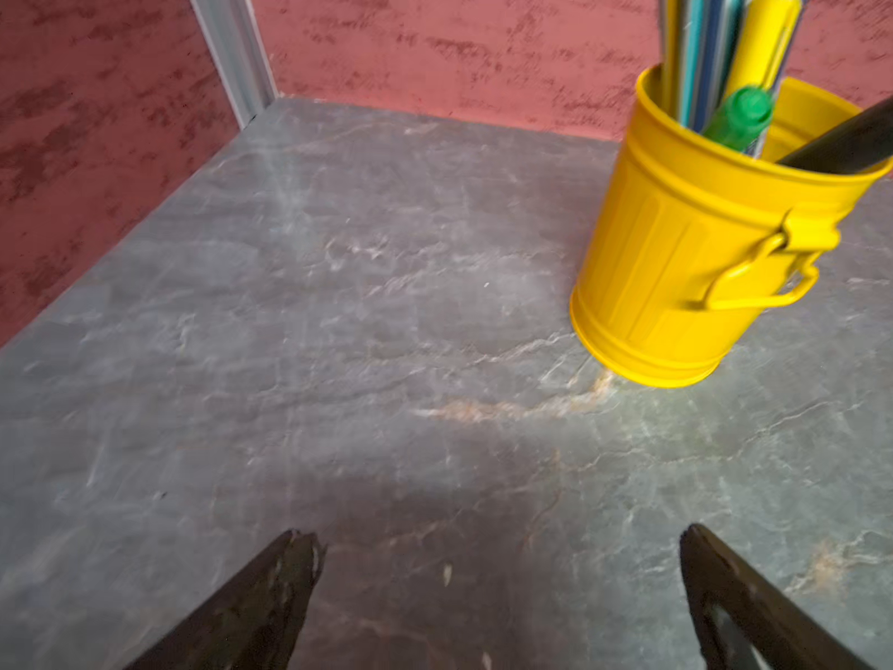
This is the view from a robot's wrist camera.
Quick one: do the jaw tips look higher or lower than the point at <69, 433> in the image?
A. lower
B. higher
A.
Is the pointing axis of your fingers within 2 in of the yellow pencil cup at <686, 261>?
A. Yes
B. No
B.
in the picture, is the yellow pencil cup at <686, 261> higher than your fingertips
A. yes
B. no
A.
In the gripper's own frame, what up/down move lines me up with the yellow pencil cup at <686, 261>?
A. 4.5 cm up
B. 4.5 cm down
A.
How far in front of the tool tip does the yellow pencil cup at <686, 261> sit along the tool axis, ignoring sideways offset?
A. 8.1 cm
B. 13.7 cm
A.
